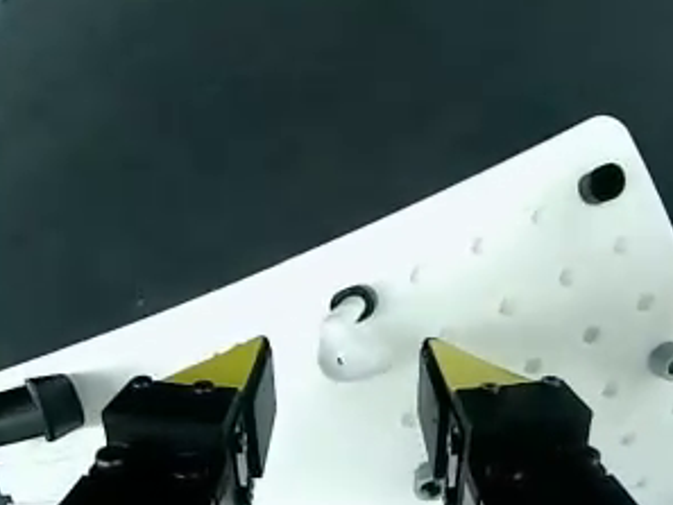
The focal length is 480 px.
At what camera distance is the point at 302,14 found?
156 millimetres

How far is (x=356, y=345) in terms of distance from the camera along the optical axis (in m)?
0.11

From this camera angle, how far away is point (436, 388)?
94mm

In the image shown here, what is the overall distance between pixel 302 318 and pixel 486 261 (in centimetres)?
5.7

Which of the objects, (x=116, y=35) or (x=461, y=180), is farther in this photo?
(x=116, y=35)

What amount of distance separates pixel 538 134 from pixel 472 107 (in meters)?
0.02

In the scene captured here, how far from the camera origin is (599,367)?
12.9 cm

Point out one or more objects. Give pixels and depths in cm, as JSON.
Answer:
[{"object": "loose earbud", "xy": [341, 340], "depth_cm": 11.0}]

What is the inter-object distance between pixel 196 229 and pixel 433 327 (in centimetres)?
8.5

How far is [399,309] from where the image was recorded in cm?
14.0

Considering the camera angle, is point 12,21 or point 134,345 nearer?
point 134,345

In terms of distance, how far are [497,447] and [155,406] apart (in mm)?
63

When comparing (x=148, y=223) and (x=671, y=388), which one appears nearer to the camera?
(x=671, y=388)

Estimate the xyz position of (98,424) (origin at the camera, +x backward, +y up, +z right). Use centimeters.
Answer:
(-16.0, -7.0, -9.0)

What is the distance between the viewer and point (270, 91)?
0.16m

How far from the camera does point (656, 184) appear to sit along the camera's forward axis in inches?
5.20

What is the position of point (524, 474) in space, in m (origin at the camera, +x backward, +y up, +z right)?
(-0.068, -0.037, 0.030)

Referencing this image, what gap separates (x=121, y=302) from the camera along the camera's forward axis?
0.17 metres
